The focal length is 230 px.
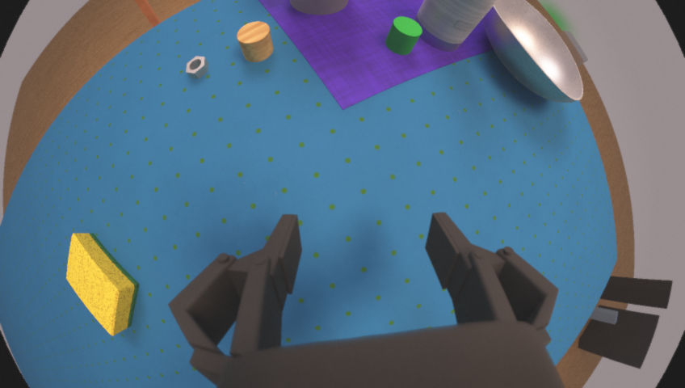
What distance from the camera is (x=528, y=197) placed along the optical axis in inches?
7.51

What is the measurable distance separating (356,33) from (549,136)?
0.899ft

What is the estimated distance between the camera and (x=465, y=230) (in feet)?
0.578

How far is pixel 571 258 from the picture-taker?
0.638 feet

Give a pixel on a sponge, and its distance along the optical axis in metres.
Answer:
[107,279], 0.106 metres

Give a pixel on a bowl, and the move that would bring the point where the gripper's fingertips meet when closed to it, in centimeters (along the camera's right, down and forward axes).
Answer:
(536, 48), offset (28.8, -24.3, 9.7)

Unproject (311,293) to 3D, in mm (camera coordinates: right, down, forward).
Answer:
(-23, 72, 156)

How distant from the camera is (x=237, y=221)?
0.156 meters

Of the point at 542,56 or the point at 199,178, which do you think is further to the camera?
the point at 542,56

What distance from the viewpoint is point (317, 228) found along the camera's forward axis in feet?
0.532

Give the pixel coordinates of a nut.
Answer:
(195, 65)

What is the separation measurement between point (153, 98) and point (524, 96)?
424mm

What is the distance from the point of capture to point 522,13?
0.189 meters

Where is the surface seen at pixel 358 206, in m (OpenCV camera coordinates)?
(0.012, 0.009, 0.168)

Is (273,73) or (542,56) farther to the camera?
(542,56)

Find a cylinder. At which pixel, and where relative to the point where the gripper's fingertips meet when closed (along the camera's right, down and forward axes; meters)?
(403, 35), offset (0.042, -0.158, 0.050)

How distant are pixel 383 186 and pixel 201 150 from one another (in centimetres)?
14.8

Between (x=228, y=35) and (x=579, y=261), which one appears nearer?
(x=228, y=35)

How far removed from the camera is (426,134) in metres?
0.182

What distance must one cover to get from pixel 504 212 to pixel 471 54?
18.2 cm

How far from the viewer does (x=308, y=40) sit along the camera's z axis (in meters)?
0.180
